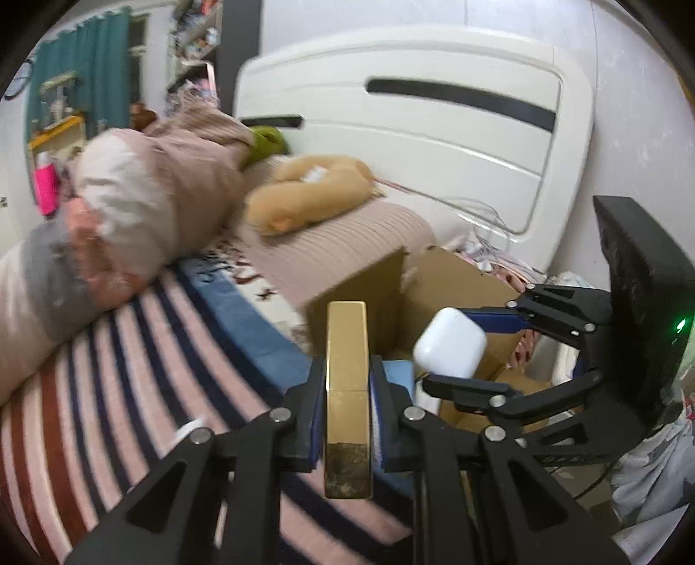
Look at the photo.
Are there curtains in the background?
Yes, there are teal curtains in the background.
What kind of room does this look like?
A bedroom
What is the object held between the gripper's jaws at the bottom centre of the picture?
It is a shiny gold rectangular block or bar.
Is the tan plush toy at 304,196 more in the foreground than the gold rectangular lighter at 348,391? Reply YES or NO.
NO.
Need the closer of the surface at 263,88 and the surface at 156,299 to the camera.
surface at 156,299
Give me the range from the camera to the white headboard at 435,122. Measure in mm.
542
